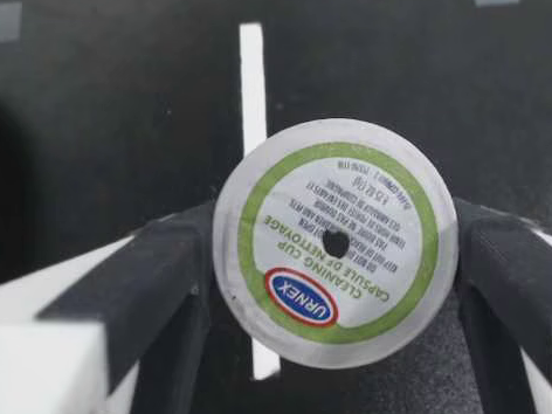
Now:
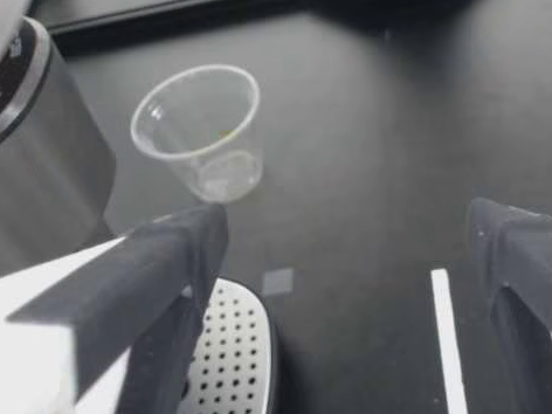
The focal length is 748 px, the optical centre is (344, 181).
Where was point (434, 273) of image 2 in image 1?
[244, 29]
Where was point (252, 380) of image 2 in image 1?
out of view
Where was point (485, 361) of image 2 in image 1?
hidden
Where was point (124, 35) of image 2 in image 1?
out of view
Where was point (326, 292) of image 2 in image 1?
[74, 46]
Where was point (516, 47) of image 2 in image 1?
out of view
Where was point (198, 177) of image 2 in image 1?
out of view
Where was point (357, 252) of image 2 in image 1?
out of view
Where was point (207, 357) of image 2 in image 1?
out of view
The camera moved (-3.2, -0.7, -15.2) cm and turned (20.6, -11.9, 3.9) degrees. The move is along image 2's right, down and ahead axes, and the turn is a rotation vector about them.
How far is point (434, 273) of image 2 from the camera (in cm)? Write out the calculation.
Match in image 1: (244, 29)
Lens distortion: small
Corrected for the turn = (244, 29) rotated by (-20.6, 11.9, -3.9) degrees = (401, 304)
Shift in x = 401 - 434 = -33 px
Pixels from centre = 401 - 344 = 57 px
Depth = (focal length × move right - pixels from centre × move ahead) / shift = (748 × (-3.2) - 57 × (-15.2)) / (-33) = (-2393.6 - (-866.4)) / (-33) = -1527.2 / (-33) = 46.3 cm
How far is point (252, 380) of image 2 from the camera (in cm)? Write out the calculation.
Match in image 1: out of view, so can't triangulate
Depth ≈ 39.8 cm
